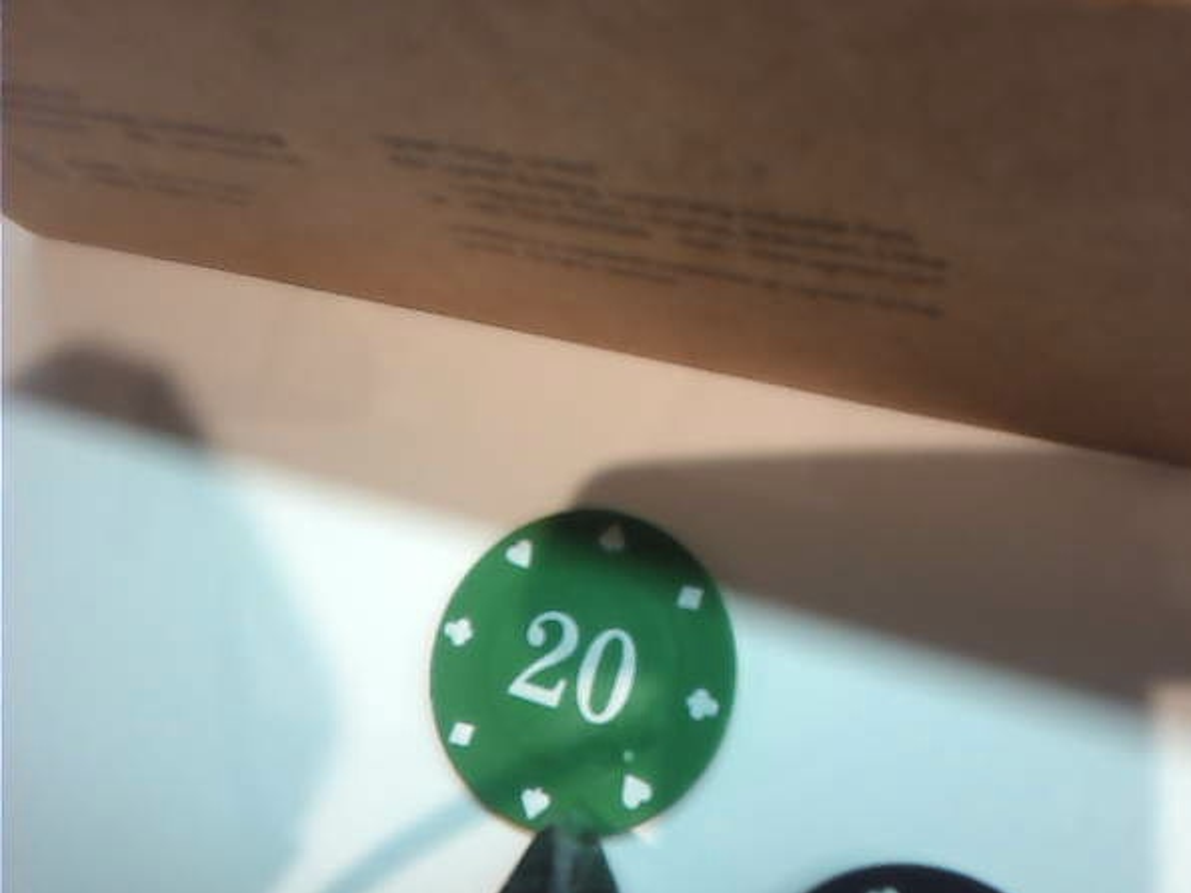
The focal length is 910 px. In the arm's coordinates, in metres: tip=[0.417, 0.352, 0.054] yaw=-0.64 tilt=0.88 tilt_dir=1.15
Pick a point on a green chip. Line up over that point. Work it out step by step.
Green chip: pixel (585, 639)
Where the gripper would land: (598, 826)
Offset right in the picture: about -0.002 m
Offset up in the picture: about 0.021 m
Picture right, in the arm's axes = (cos(yaw), sin(yaw)) = (cos(-0.64), sin(-0.64)) = (0.802, -0.597)
Picture up, in the arm's axes = (-sin(yaw), cos(yaw)) = (0.597, 0.802)
Move = offset right * picture right + offset up * picture up = -0.002 * (0.802, -0.597) + 0.021 * (0.597, 0.802) = (0.011, 0.018) m
New position = tip + move = (0.417, 0.352) + (0.011, 0.018) = (0.428, 0.370) m
Length of the move = sqrt(0.011^2 + 0.018^2) = 0.021 m
Lined up to begin with (within 0.02 m)? 0.021 >= 0.02, so no
